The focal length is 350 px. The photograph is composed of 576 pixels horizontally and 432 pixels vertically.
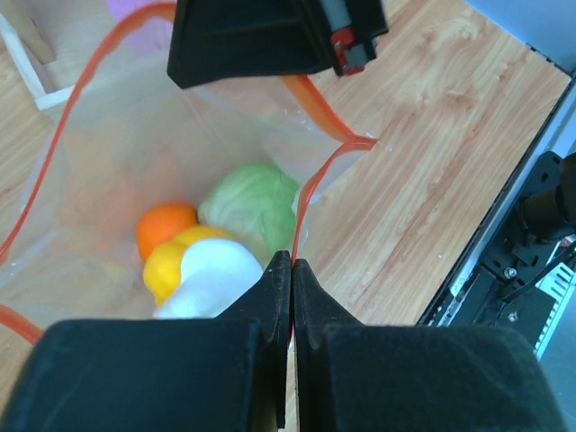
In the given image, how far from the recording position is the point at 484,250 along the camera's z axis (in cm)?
42.8

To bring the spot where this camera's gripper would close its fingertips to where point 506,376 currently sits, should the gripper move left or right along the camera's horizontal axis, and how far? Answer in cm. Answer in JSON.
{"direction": "right", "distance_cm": 2.0}

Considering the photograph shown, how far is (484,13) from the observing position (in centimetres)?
53.7

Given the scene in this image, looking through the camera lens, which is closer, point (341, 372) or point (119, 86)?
point (341, 372)

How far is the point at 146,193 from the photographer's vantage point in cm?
39.3

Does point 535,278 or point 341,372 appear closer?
point 341,372

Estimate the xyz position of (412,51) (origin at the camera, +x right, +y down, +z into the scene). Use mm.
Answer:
(169, -238, 496)

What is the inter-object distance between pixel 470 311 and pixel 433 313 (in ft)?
0.150

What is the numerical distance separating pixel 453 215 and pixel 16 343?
49.6 cm

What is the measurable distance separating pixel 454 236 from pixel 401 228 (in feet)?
0.225

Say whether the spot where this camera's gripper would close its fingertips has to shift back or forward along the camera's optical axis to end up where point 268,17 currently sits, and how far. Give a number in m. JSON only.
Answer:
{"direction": "back", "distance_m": 0.023}

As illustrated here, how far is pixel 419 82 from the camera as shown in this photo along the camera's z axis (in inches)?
19.00

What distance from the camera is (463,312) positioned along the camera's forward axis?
406 millimetres

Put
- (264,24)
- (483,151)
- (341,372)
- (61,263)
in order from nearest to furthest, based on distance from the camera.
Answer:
1. (341,372)
2. (264,24)
3. (61,263)
4. (483,151)

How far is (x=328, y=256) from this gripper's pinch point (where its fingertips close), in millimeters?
257

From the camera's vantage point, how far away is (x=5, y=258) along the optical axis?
0.357 metres

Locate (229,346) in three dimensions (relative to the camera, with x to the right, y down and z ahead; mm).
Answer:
(-6, 12, 33)

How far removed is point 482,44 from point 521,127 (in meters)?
0.140

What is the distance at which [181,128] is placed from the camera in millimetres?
417

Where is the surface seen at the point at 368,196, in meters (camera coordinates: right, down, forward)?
(0.091, -0.027, 0.428)

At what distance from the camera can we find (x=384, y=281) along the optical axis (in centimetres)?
40.3

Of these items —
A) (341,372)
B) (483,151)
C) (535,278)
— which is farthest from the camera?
(483,151)

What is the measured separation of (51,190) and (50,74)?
0.473 feet

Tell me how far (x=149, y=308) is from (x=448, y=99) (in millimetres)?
461

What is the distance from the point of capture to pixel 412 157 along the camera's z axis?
1.475 feet

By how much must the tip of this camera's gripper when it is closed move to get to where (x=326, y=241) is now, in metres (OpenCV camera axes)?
(0.038, 0.007, 0.257)

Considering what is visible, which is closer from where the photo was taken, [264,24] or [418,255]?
[264,24]
